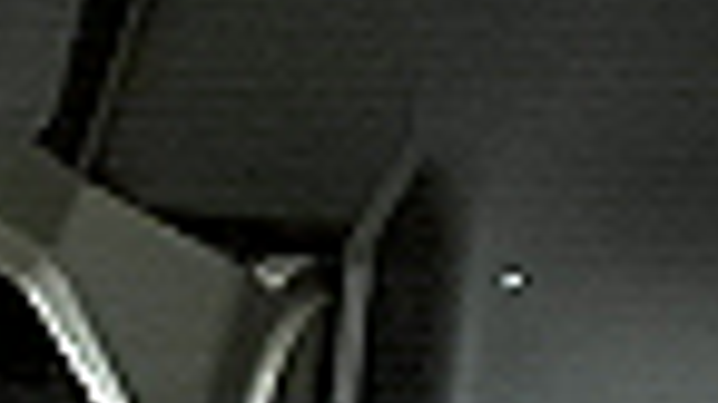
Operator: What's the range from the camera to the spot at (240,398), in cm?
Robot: Roughly 31.1 centimeters from the viewpoint.
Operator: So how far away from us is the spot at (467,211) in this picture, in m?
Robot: That's 0.364 meters.
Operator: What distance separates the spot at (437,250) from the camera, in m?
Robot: Around 0.364 meters.
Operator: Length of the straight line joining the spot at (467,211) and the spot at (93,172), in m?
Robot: Around 0.221 meters, point to point.
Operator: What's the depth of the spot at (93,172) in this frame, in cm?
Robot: Approximately 48.8 centimeters.
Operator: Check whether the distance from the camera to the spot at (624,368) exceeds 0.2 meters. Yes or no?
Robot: yes
